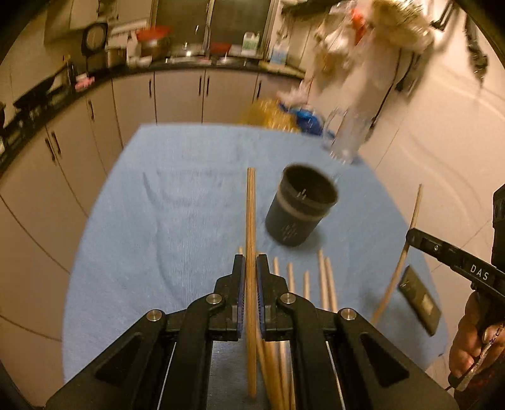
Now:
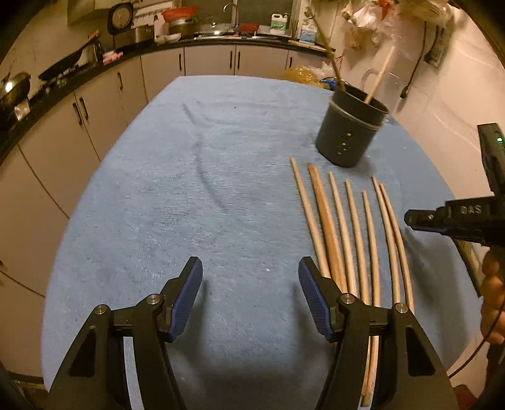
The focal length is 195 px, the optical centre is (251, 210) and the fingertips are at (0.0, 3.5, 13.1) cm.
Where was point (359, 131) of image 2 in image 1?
[304, 221]
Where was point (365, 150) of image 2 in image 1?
[311, 231]
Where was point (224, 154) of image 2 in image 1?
[180, 248]
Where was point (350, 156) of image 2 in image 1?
[296, 238]
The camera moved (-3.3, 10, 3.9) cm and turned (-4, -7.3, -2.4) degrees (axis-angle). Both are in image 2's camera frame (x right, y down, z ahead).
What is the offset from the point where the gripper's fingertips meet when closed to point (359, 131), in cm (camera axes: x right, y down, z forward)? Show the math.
In image 1: (304, 221)
Lens distortion: too large to triangulate
Estimated depth ~ 19.3 cm
Right of the camera ~ 13.1 cm
Down from the camera ~ -9.5 cm
From the fingertips = (right, down, depth) - fingertips = (13.1, -9.5, 19.3) - (0.0, 3.5, 13.1) = (13.1, -13.0, 6.2) cm
Between the fingers? no
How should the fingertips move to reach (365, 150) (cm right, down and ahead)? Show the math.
In image 1: (311, 231)
Lens distortion: too large to triangulate
Estimated depth ~ 22.5 cm
Right of the camera ~ 15.7 cm
Down from the camera ~ -8.3 cm
From the fingertips = (right, down, depth) - fingertips = (15.7, -8.3, 22.5) - (0.0, 3.5, 13.1) = (15.7, -11.8, 9.4) cm
Between the fingers? no
